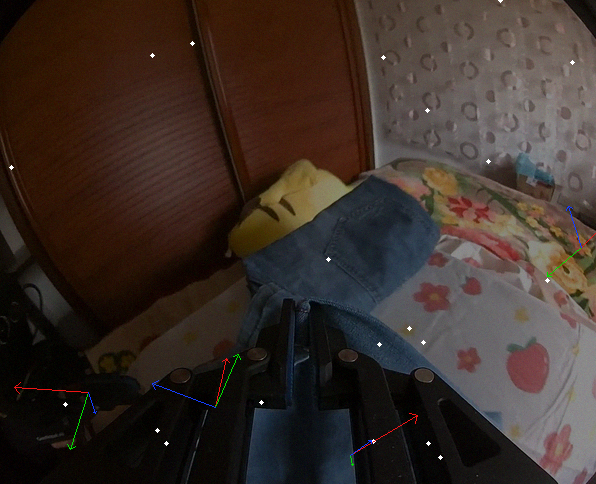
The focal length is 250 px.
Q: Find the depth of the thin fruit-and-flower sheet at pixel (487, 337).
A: 224 mm.
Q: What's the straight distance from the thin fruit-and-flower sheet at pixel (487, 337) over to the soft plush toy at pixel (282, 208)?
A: 559 mm.
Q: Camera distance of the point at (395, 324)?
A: 280 mm.
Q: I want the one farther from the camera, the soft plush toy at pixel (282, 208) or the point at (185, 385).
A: The soft plush toy at pixel (282, 208).
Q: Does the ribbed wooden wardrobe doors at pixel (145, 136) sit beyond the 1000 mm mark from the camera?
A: Nope.
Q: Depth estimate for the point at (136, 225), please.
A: 653 mm.
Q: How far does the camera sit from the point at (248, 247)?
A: 644 mm.
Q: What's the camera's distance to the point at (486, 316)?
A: 246 mm.
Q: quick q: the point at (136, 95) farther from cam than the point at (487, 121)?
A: Nope.
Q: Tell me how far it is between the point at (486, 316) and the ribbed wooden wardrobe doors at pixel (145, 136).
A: 867 mm.
